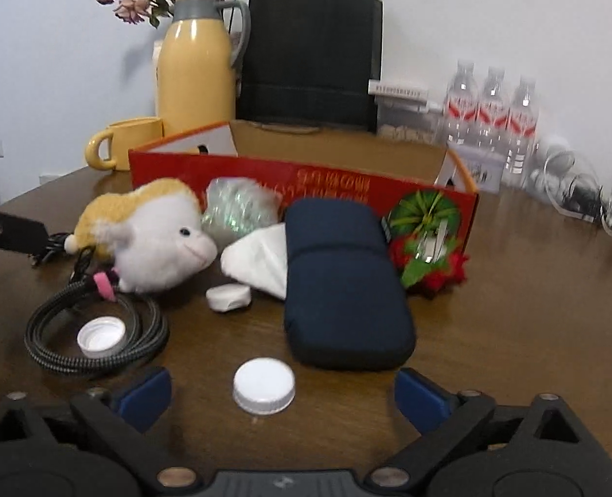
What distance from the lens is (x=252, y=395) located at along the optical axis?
0.158 metres

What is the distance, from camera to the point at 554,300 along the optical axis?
0.874ft

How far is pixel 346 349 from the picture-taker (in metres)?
0.176

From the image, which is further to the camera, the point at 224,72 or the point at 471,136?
the point at 471,136

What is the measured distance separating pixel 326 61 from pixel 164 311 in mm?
543

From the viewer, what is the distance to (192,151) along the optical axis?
441 millimetres

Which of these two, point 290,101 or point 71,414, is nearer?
point 71,414

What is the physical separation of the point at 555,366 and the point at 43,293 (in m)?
0.374

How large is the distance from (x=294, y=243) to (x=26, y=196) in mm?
474

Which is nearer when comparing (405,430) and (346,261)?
(405,430)

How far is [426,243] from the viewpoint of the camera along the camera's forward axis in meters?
0.256

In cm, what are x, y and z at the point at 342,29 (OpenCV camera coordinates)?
(6.8, -38.6, 55.1)

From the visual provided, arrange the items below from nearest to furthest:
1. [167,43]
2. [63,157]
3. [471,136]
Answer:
[167,43] < [471,136] < [63,157]

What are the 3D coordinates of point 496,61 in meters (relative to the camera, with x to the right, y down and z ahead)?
(0.373, -0.374, 0.572)

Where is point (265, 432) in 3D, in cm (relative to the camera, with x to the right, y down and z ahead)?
(-1.8, 8.2, 14.7)

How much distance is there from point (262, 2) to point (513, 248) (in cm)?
60.6

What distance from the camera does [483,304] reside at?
0.254m

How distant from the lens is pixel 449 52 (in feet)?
1.967

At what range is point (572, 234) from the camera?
438 millimetres

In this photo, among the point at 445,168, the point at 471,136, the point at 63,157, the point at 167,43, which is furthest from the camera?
the point at 63,157

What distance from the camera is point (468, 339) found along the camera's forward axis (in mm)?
215

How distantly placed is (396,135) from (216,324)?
1.613 ft

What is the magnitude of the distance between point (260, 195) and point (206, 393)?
15.9 cm
